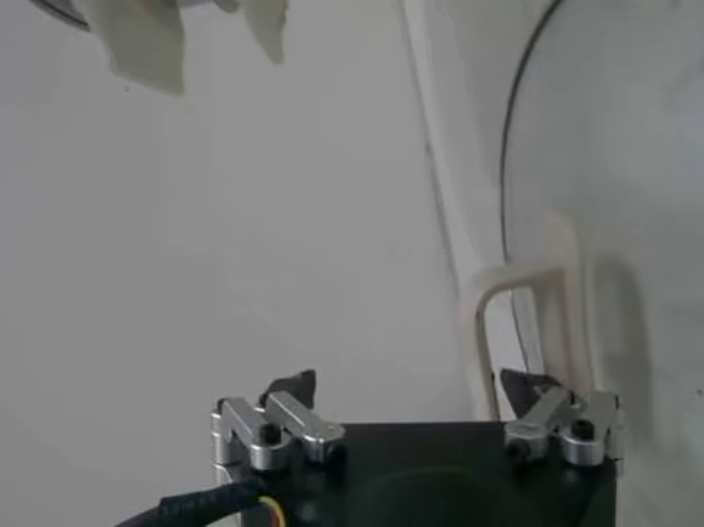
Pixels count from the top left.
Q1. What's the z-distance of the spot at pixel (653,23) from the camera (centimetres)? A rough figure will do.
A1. 14cm, roughly.

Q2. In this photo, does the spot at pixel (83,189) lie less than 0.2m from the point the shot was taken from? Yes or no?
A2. no

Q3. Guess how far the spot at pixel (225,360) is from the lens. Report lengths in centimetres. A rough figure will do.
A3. The camera is 58cm from the spot at pixel (225,360).

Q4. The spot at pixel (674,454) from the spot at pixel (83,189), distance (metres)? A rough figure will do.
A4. That's roughly 0.59m.

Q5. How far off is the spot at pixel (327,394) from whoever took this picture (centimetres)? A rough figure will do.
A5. I'd say 58cm.

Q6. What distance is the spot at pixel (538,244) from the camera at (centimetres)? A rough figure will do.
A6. It's 27cm away.

